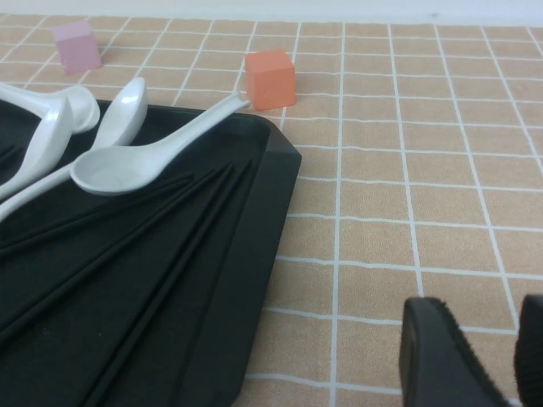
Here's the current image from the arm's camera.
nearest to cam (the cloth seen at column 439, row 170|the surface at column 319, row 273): the surface at column 319, row 273
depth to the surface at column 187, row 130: 0.374 m
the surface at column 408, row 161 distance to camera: 0.388 m
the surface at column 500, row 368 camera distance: 0.253 m
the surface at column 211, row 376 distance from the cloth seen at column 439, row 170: 0.237 m
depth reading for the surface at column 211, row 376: 0.225 m
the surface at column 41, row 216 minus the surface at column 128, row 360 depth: 0.083 m
